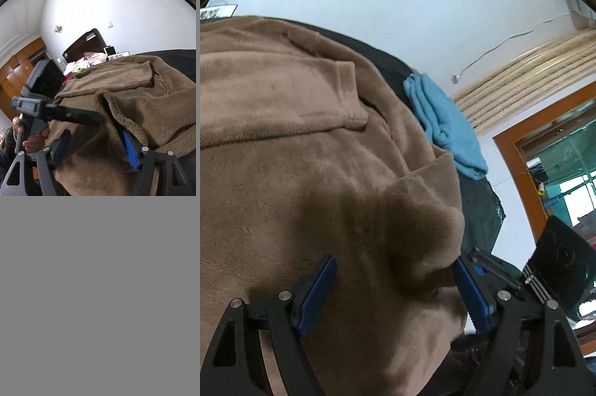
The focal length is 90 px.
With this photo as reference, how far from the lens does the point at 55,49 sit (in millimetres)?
2599

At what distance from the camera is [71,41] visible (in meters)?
1.80

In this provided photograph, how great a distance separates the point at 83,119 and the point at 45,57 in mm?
4612

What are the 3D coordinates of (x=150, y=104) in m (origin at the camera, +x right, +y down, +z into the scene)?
(0.102, 0.010, 0.160)

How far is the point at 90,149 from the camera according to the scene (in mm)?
152

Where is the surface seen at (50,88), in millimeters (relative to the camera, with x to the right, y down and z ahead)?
(-101, -23, 179)

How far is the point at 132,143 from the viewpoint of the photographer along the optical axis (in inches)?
3.19

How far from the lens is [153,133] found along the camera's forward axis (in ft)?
0.39

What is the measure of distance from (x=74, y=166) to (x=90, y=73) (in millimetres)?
493

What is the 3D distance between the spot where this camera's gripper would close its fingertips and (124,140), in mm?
43

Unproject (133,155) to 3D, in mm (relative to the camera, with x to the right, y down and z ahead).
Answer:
(34, 53, 70)

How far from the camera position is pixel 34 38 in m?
2.58

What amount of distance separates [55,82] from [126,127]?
17.1 centimetres

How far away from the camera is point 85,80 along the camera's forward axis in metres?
0.45

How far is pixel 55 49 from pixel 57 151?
3.39 metres

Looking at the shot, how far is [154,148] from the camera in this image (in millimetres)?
100

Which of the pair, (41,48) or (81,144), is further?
(41,48)

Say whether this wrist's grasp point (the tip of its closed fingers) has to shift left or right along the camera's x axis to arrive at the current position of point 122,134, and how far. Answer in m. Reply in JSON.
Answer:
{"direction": "right", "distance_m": 0.032}

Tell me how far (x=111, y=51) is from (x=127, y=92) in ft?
3.50

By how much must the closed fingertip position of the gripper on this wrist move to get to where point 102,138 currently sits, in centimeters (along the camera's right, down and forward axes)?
(1.0, 2.6, 3.5)

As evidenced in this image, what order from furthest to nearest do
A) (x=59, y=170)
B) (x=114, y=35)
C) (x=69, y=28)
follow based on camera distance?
(x=69, y=28)
(x=114, y=35)
(x=59, y=170)

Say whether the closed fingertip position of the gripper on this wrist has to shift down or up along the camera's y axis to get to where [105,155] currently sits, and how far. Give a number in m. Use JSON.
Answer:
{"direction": "down", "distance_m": 0.047}

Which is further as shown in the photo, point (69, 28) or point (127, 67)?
point (69, 28)

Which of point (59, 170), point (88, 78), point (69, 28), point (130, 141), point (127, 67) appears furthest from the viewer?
point (69, 28)

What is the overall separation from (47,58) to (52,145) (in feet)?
15.03

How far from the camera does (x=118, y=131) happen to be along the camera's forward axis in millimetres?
112
